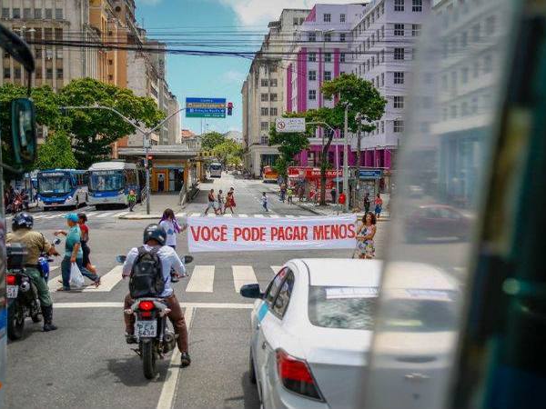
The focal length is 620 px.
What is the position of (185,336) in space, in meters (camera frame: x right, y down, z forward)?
(-0.99, 1.50, 7.05)

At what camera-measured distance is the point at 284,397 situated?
13.5 feet

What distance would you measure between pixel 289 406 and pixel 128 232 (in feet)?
79.1

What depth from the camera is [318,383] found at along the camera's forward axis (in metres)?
3.97

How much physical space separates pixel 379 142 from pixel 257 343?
63.0m

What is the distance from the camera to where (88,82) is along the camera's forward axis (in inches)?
2425

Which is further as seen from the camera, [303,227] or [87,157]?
[87,157]

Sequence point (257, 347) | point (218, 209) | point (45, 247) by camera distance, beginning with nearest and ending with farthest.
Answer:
point (257, 347), point (45, 247), point (218, 209)

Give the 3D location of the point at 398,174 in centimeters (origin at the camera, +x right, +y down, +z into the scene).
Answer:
(28, -7, 140)

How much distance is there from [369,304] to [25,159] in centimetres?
267

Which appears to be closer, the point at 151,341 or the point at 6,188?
the point at 151,341

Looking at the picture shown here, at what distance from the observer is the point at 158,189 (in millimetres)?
65908

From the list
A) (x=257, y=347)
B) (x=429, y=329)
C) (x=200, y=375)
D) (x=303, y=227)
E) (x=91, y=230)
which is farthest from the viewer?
(x=91, y=230)

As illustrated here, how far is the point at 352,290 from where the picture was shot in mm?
4991

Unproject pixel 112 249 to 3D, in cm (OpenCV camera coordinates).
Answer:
(-528, 148, 2053)

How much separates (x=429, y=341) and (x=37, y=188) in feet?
153

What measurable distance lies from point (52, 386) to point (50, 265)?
1056cm

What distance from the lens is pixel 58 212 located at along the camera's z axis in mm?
43968

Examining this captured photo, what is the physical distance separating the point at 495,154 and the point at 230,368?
6.26m

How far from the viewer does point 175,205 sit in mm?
49120

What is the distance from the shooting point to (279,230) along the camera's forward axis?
17219 mm

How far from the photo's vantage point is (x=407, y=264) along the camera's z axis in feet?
4.37

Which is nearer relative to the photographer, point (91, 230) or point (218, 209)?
point (91, 230)
